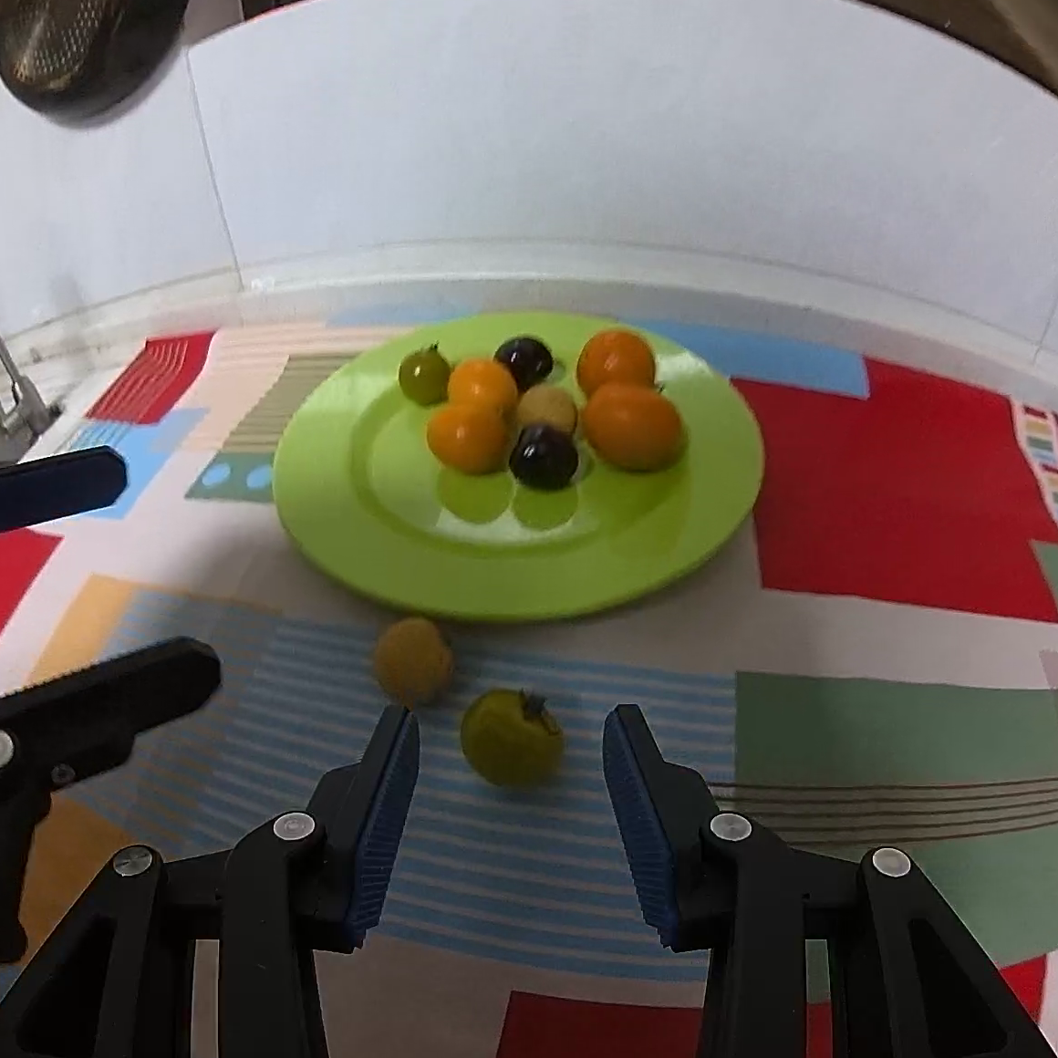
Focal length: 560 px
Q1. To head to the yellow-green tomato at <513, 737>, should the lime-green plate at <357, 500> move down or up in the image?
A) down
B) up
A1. A

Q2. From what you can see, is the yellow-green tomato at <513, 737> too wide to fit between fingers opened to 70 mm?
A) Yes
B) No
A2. B

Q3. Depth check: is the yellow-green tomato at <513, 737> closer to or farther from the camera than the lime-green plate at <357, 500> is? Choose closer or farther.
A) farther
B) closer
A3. B

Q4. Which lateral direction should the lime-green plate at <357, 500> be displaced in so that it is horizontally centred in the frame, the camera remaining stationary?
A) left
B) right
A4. B

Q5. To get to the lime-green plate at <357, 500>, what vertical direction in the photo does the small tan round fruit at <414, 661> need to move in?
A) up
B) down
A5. A

